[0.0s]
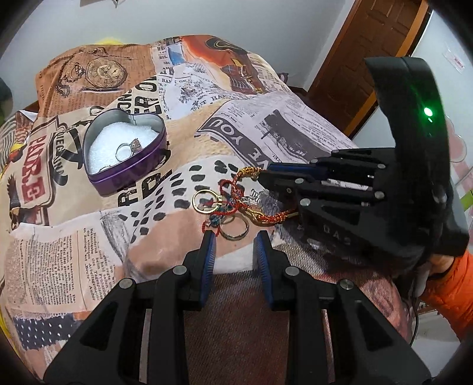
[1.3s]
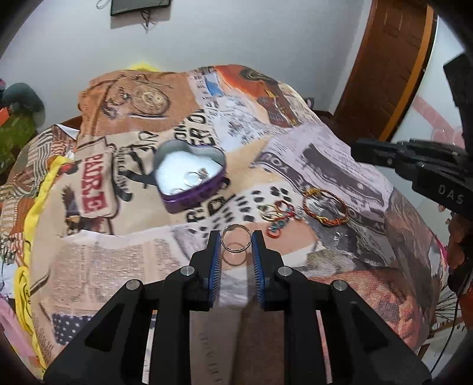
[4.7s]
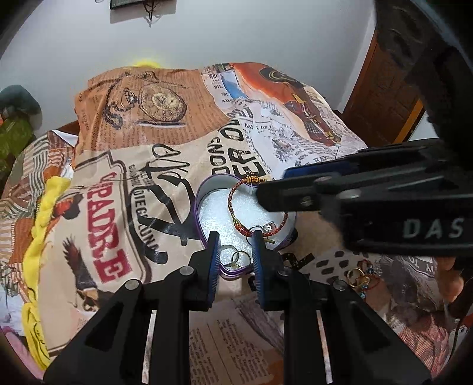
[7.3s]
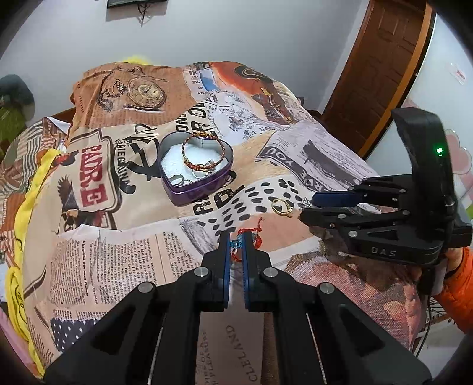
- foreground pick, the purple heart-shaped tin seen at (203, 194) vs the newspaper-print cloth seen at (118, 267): newspaper-print cloth
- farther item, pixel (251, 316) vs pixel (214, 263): pixel (251, 316)
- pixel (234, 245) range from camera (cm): 12.4
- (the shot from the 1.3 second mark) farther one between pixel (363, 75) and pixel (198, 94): pixel (363, 75)
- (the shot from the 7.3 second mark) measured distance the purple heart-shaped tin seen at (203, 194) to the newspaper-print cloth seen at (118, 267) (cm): 13.2
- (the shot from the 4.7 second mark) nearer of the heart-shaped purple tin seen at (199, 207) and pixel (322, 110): heart-shaped purple tin seen at (199, 207)
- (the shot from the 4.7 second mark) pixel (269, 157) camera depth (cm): 26.3
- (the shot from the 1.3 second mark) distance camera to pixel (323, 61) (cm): 134.8
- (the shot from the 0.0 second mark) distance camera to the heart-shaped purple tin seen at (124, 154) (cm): 15.4
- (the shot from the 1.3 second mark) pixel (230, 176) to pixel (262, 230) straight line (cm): 10.9
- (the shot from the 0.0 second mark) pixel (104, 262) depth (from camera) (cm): 11.4
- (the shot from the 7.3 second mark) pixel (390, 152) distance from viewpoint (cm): 86.2
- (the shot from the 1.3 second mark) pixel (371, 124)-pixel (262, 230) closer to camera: pixel (262, 230)
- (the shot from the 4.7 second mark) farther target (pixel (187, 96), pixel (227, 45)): pixel (227, 45)
